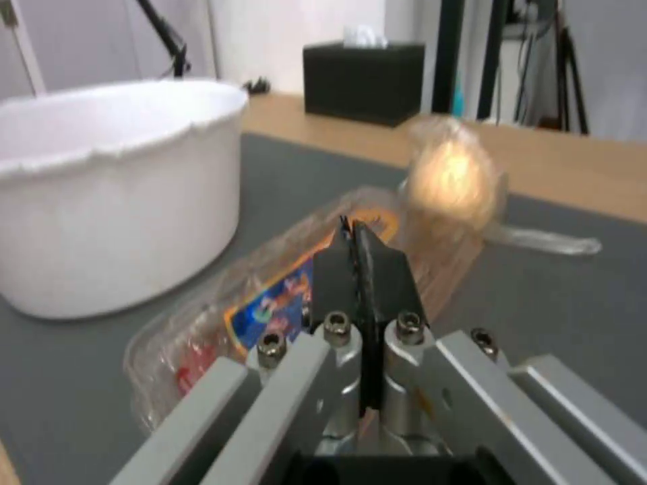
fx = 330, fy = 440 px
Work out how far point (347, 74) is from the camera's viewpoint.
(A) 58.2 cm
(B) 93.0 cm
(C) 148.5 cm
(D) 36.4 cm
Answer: (A)
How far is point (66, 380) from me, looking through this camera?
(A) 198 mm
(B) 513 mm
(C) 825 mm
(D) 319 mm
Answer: (A)
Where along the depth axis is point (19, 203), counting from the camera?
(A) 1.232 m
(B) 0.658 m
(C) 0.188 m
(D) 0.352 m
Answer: (C)
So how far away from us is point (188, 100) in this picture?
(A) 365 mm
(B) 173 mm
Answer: (A)
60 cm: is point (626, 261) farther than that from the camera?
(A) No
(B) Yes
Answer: (A)
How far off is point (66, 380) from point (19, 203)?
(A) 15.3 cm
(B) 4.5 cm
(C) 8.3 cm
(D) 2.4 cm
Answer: (C)
